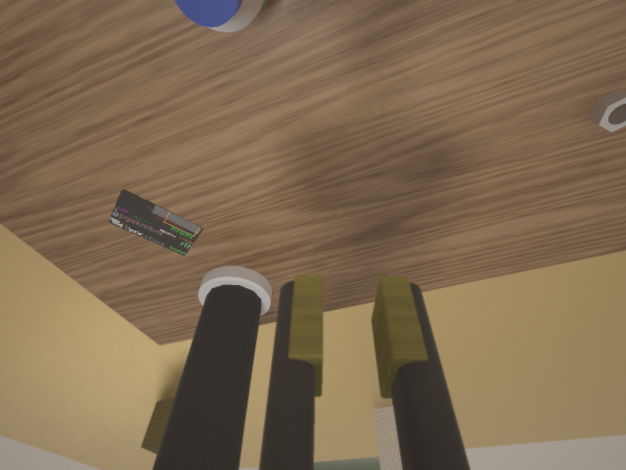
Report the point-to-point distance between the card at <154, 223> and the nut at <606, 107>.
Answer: 0.416 meters
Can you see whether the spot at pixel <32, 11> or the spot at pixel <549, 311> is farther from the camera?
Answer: the spot at pixel <549, 311>
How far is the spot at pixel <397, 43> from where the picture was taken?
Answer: 0.238 meters
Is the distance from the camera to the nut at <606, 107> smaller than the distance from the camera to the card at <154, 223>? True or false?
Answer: true
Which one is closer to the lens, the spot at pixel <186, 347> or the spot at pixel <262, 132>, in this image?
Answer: the spot at pixel <262, 132>
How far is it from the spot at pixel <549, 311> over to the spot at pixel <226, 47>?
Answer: 2.282 meters
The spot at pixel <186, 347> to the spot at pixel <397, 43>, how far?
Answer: 2.387 meters
